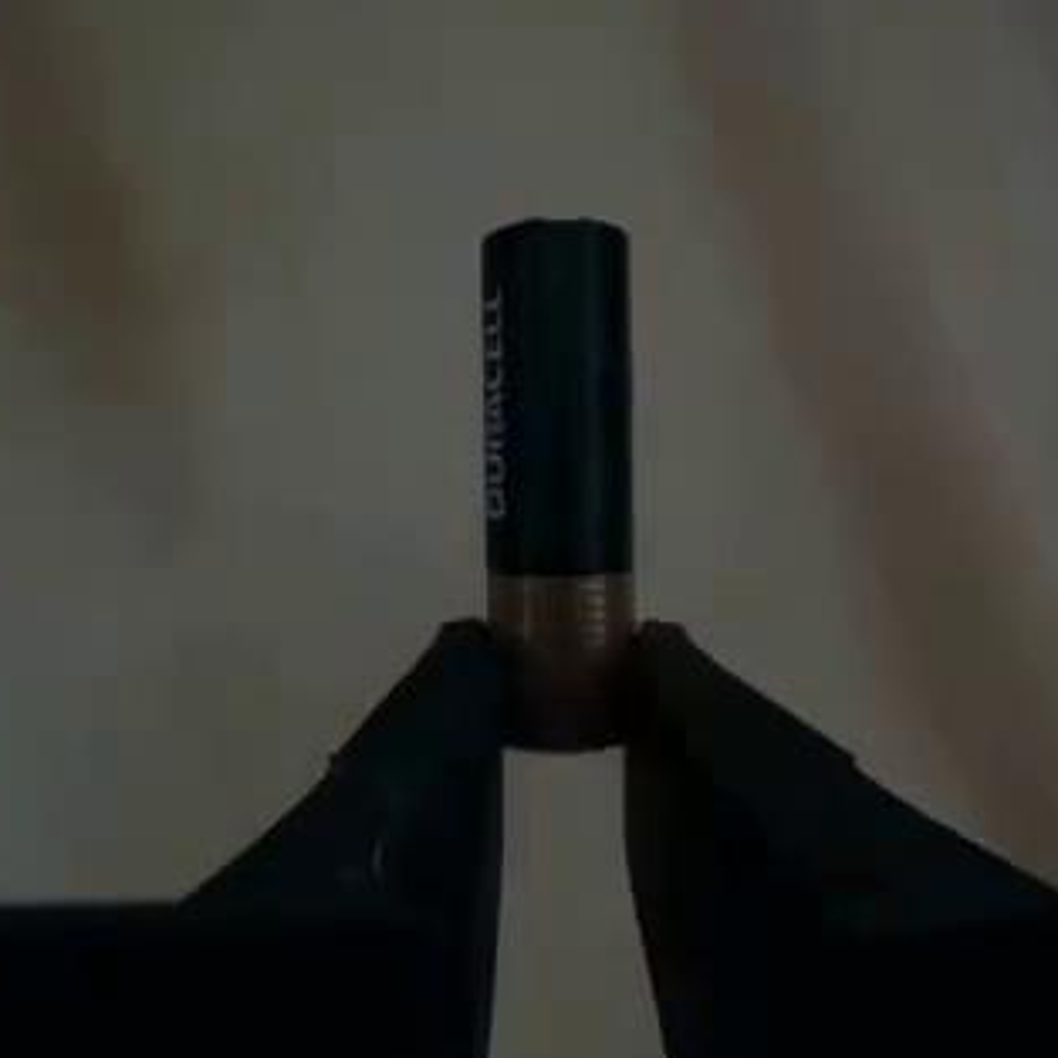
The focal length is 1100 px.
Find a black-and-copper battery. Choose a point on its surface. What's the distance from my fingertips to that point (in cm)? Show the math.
Where the fingertips would meet: pixel (554, 669), depth ≈ 10.9 cm
Black-and-copper battery: pixel (552, 258), depth ≈ 10.5 cm
Ahead = object depth − fingertip depth = 10.5 − 10.9 = -0.4 cm
Right of the fingertips ≈ -0.1 cm
Down from the fingertips ≈ -4.0 cm
Total distance = √(ahead² + right² + down²) = √((-0.4)² + (-0.1)² + (-4.0)²) = 4.0 cm
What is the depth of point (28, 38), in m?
0.202
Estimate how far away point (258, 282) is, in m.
0.199
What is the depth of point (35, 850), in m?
0.183
